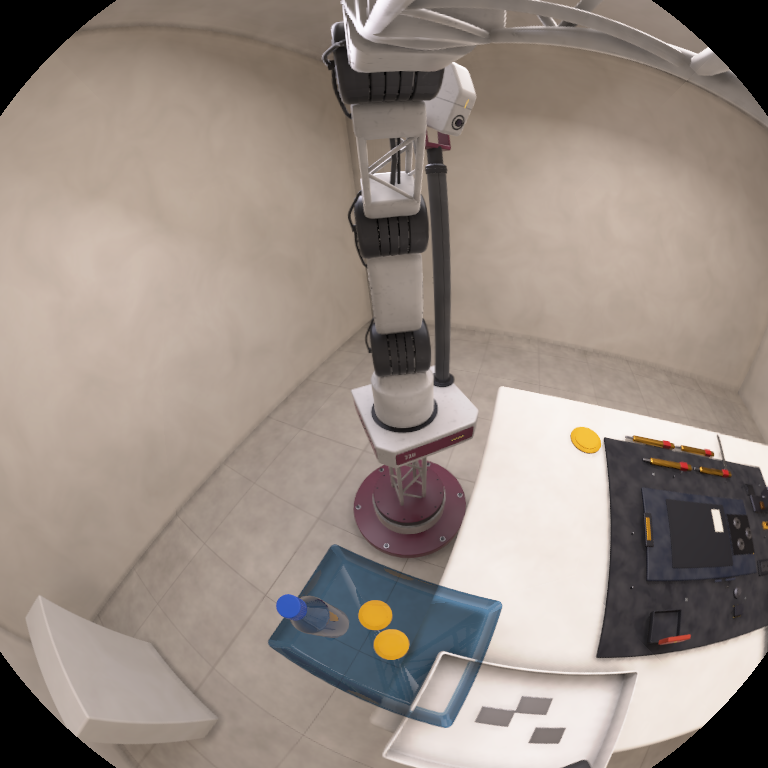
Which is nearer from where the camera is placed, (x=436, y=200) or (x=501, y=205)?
(x=436, y=200)

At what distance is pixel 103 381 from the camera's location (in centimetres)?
87.0

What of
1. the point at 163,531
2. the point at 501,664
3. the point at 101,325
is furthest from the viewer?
the point at 163,531

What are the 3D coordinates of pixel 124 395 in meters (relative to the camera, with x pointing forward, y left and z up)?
(0.988, 1.298, -0.058)

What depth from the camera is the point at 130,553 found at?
3.166 ft

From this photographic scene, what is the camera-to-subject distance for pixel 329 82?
4.857 ft

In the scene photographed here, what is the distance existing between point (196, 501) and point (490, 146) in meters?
3.390

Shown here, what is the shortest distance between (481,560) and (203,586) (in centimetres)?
140.3

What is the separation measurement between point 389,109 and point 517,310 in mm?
2533

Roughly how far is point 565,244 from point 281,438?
107.14 inches

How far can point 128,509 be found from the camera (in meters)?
1.000

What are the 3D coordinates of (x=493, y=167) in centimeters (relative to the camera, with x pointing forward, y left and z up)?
(172.7, -90.5, 179.0)

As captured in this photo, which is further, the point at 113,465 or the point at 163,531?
the point at 163,531

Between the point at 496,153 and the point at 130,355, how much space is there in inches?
112.74

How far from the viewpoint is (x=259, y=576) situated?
1.047 metres

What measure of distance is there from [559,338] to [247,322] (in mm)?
2691

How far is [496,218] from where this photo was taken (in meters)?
1.999

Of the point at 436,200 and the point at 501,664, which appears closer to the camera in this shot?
the point at 501,664

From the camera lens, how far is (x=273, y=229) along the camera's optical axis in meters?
1.657

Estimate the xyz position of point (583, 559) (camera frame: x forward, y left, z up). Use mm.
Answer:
(395, -407, -358)

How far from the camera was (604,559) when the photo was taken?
0.377 m

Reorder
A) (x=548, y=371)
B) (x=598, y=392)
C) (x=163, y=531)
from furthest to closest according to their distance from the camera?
(x=548, y=371) → (x=598, y=392) → (x=163, y=531)

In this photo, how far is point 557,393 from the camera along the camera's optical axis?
1.858m
